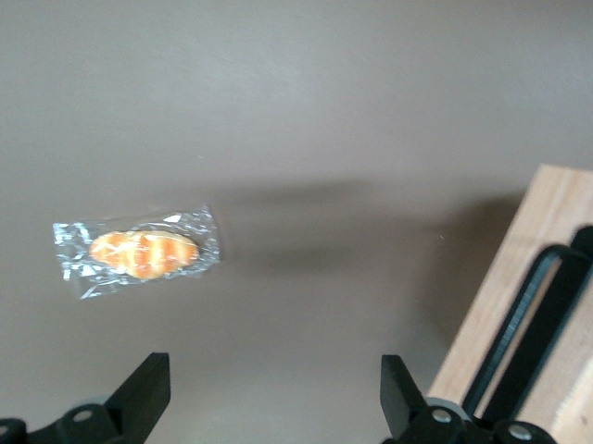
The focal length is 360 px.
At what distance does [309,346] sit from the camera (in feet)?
1.806

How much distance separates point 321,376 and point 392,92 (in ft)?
1.415

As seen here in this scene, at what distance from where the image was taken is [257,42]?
42.7cm

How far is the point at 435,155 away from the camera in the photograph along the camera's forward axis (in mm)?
486

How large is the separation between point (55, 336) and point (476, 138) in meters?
0.648

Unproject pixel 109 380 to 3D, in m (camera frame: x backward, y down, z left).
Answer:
(-0.534, 0.230, 0.283)

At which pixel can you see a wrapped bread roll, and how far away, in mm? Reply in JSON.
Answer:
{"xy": [139, 252], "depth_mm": 447}

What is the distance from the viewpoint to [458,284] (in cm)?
54.5

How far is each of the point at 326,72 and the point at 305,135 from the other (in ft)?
0.264

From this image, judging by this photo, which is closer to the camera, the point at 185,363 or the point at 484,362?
the point at 484,362

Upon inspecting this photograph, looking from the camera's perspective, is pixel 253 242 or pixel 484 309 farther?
pixel 253 242

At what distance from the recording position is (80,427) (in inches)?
3.77

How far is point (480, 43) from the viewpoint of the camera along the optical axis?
0.451m

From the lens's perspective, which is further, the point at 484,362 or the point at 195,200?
the point at 195,200

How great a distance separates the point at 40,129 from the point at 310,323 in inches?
17.14

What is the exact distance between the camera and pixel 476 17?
1.449 ft

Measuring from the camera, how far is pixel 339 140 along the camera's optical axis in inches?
18.43

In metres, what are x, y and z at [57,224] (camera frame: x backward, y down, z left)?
(-0.462, -0.004, 0.312)
